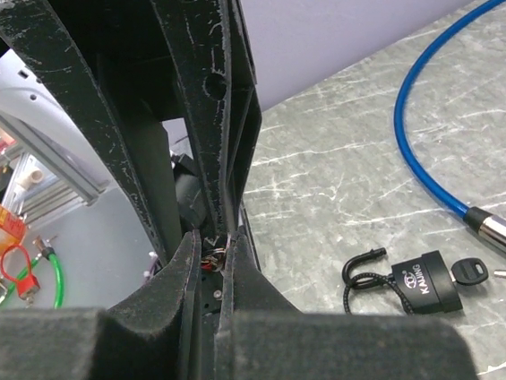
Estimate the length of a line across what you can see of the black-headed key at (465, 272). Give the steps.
True size ≈ 3.0 cm
Opposite edges: (453, 277), (485, 266)
Size in the image = √((485 − 453)² + (277 − 266)²) = 34 px
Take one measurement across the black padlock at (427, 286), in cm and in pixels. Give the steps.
True size ≈ 4.2 cm
Opposite edges: (405, 295), (450, 277)
Size in the image = √((450 − 405)² + (295 − 277)²) = 48 px
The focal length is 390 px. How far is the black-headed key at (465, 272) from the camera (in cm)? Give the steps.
Distance from the camera = focal length × true size / size in the image = 390 × 3.0 / 34 = 34.4 cm
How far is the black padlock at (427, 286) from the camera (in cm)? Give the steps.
Distance from the camera = focal length × true size / size in the image = 390 × 4.2 / 48 = 34.1 cm
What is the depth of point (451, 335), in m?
0.033
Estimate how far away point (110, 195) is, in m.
0.759
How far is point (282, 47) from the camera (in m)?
0.665
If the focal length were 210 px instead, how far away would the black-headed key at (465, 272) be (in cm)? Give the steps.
Distance from the camera = focal length × true size / size in the image = 210 × 3.0 / 34 = 18.5 cm
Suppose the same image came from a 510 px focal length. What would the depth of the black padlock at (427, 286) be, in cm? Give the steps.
Distance from the camera = focal length × true size / size in the image = 510 × 4.2 / 48 = 44.6 cm
